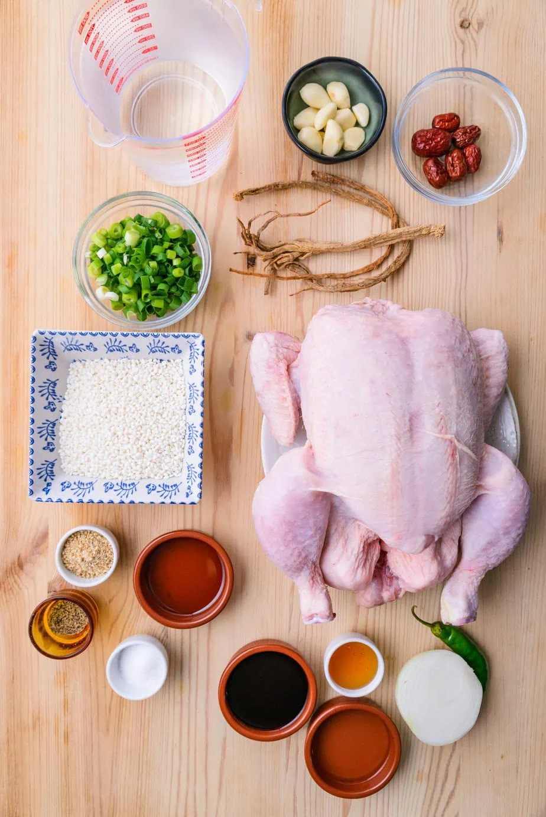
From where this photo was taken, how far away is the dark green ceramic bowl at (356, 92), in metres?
0.644 metres

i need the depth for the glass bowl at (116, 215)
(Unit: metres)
0.660 metres

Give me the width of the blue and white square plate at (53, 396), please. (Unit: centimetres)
14.5 centimetres

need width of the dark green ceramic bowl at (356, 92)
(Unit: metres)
0.085 metres

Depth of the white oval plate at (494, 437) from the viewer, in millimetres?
621 millimetres

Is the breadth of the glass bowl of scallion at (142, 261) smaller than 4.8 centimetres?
no

